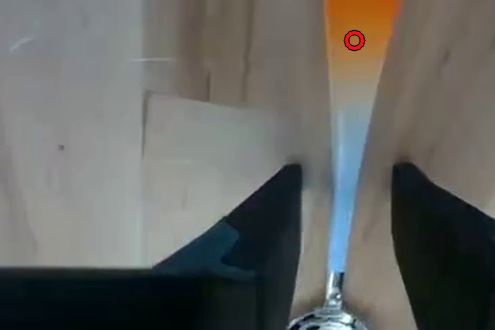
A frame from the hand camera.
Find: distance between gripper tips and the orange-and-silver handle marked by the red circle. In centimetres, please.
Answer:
around 4.5 centimetres
